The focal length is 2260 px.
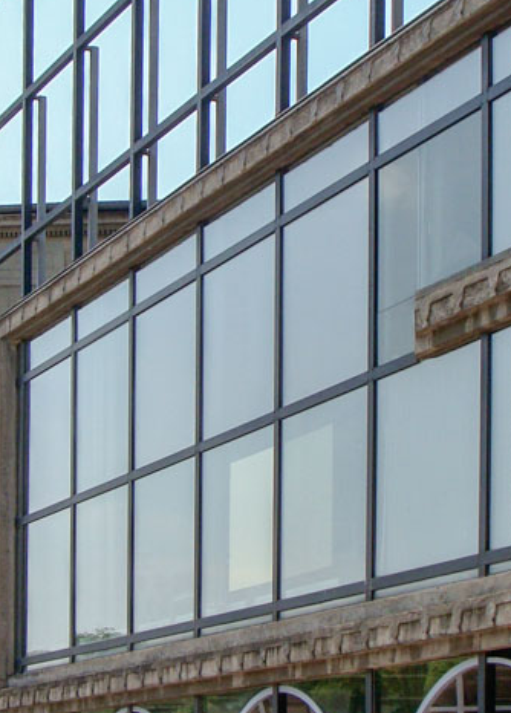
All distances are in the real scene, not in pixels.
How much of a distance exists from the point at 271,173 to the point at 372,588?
5331 millimetres

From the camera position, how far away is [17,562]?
113ft

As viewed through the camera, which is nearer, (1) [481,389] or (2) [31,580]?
(1) [481,389]

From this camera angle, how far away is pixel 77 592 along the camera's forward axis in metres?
31.6

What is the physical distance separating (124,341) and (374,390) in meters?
8.25

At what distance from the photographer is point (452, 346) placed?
2069cm

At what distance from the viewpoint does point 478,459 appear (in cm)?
2009

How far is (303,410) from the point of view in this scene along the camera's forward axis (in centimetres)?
2391

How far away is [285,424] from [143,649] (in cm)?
539

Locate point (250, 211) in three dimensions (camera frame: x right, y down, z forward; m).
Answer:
(-0.06, -1.65, 25.83)

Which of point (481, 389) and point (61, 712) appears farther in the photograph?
point (61, 712)

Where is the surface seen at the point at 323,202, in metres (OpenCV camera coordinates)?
(0.71, -1.61, 23.69)

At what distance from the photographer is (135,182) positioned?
2982cm

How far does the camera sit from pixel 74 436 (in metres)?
32.1

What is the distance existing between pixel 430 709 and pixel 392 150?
537cm

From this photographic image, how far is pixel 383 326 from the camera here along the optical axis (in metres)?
22.1

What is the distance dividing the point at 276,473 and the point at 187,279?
3.84 m

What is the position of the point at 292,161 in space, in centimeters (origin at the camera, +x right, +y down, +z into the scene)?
(41, -212, 2450)

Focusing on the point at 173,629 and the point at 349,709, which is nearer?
the point at 349,709

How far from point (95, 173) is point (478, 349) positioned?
12558 mm

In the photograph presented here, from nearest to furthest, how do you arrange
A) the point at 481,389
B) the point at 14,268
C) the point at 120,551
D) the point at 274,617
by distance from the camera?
the point at 481,389, the point at 274,617, the point at 120,551, the point at 14,268

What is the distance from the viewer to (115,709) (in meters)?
29.9

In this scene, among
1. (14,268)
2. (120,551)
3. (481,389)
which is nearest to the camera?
(481,389)
